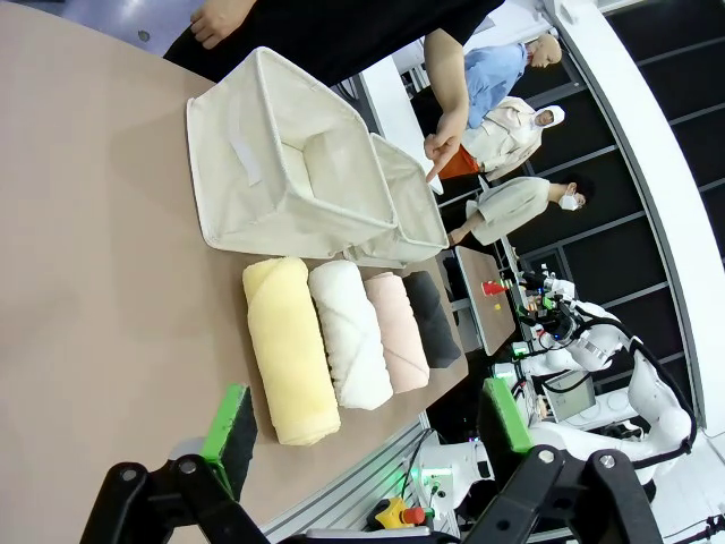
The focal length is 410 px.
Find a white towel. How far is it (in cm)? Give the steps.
Location: (351, 331)
Edges: (333, 262), (369, 410)
Size in the image = sqrt((369 - 333)^2 + (410 - 262)^2) = 152 px
Actual size: about 20.9 cm
Distance from the camera = focal length * actual size / size in the image = 410 * 20.9 / 152 = 56.4 cm
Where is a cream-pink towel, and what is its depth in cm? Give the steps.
Location: (406, 363)
Edges: (382, 274), (413, 388)
Size in the image = sqrt((413 - 382)^2 + (388 - 274)^2) = 118 px
Actual size: about 20.6 cm
Distance from the camera = focal length * actual size / size in the image = 410 * 20.6 / 118 = 71.6 cm
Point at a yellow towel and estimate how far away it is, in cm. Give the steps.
Location: (283, 317)
Edges: (269, 259), (310, 444)
Size in the image = sqrt((310 - 269)^2 + (444 - 259)^2) = 189 px
Actual size: about 21.2 cm
Distance from the camera = focal length * actual size / size in the image = 410 * 21.2 / 189 = 46.0 cm
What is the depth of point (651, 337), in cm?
359.6
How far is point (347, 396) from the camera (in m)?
0.535
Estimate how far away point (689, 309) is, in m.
3.192
